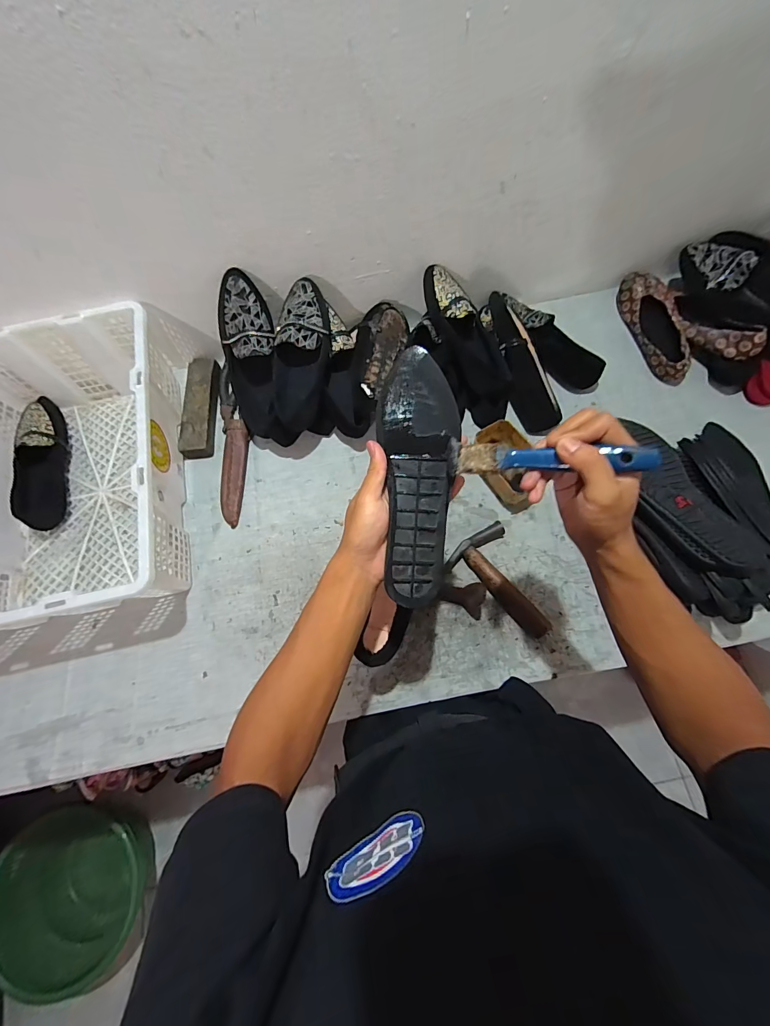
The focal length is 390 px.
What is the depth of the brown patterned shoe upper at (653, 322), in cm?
73.3
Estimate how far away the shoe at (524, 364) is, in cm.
67.0
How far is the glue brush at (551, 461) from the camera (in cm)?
32.5
